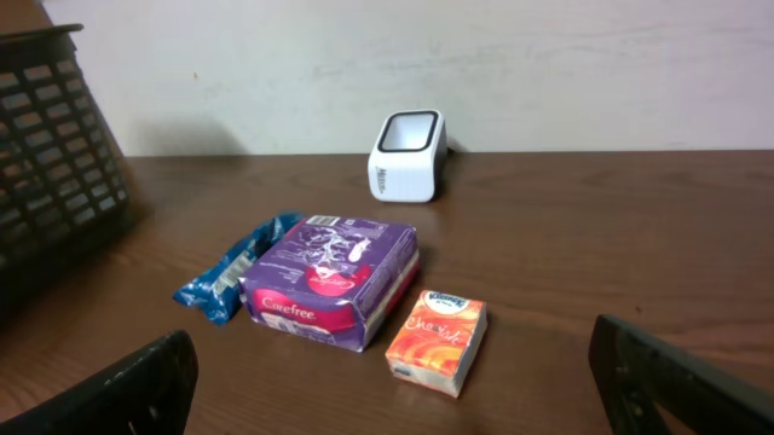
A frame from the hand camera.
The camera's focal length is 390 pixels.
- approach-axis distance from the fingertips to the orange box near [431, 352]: 13.5 centimeters.
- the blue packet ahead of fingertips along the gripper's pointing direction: 23.1 centimeters.
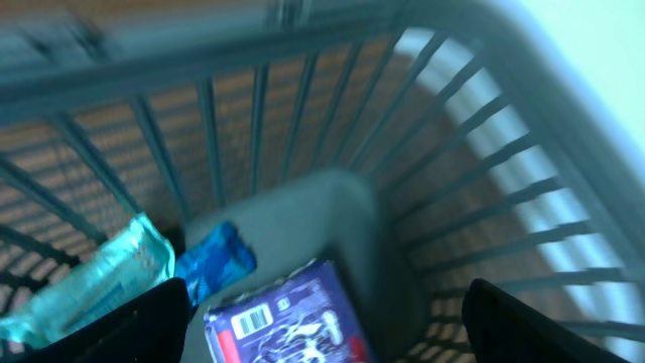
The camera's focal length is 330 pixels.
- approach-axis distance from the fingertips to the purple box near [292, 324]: 13.6 centimeters.
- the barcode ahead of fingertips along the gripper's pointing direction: 13.5 centimeters.
